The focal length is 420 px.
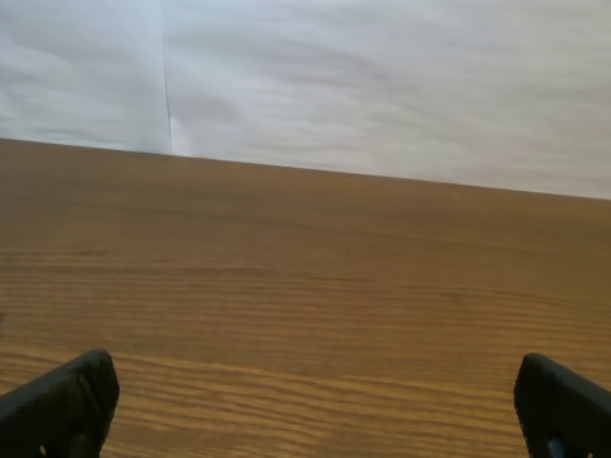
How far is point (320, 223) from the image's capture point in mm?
503

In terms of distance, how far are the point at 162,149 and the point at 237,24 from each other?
21.9cm

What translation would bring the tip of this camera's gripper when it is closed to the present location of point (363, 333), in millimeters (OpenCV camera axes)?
(46, 57, 250)

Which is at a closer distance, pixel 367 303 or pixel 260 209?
pixel 367 303

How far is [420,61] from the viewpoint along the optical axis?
0.55 meters

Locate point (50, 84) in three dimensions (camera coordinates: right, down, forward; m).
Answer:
(-0.365, -0.207, 0.604)

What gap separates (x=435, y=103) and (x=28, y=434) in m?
0.60

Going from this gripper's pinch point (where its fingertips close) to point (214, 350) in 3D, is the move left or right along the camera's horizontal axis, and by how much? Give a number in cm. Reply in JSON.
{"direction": "left", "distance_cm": 7.3}

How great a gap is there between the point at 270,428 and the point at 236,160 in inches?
17.78

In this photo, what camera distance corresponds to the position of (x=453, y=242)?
0.49 m

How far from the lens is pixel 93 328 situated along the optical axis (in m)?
0.33

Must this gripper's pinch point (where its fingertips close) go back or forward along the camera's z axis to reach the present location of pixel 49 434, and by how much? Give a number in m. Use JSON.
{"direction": "back", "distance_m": 0.025}

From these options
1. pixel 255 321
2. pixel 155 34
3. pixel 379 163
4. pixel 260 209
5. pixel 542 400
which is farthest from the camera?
pixel 379 163

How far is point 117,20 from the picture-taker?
1.813 feet

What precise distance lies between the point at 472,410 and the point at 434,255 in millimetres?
201

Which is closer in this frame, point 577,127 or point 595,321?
point 595,321

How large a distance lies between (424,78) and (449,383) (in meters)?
0.41

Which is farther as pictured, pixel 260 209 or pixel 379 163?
pixel 379 163

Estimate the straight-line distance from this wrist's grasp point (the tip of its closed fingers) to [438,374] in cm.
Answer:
25.2

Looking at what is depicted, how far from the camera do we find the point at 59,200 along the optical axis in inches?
19.74

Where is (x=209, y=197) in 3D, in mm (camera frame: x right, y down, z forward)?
(-123, -40, 538)

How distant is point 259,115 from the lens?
1.985ft

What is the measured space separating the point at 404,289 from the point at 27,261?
14.22 inches

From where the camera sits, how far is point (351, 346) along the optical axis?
0.34 m

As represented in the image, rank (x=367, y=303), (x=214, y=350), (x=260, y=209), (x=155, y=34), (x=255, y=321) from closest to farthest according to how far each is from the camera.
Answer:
(x=214, y=350)
(x=255, y=321)
(x=367, y=303)
(x=260, y=209)
(x=155, y=34)

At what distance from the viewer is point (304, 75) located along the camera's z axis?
572mm

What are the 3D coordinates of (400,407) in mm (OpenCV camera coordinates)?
(66, 125, 288)
